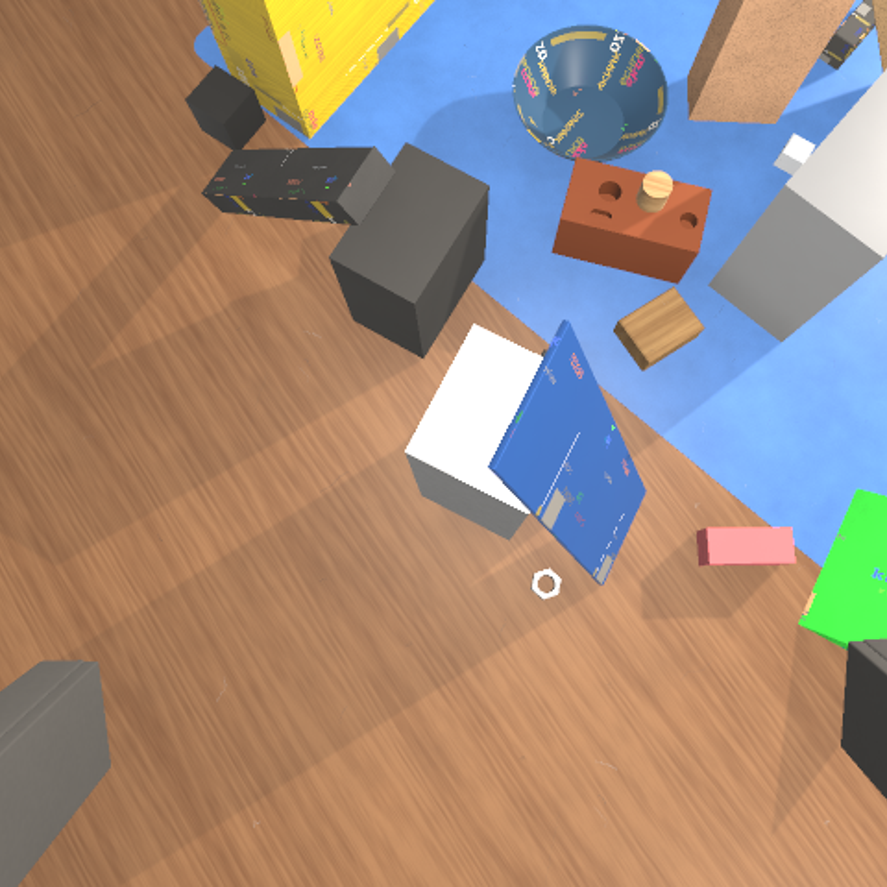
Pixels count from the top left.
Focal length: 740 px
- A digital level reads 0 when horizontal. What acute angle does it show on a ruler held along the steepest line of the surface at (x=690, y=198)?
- 0 deg.
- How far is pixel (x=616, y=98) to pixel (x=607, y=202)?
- 14 cm.
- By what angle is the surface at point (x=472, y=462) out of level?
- 0 deg.
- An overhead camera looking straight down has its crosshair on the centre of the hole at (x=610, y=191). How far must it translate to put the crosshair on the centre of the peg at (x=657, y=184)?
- 3 cm.
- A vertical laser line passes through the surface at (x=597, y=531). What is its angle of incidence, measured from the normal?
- 66 deg.
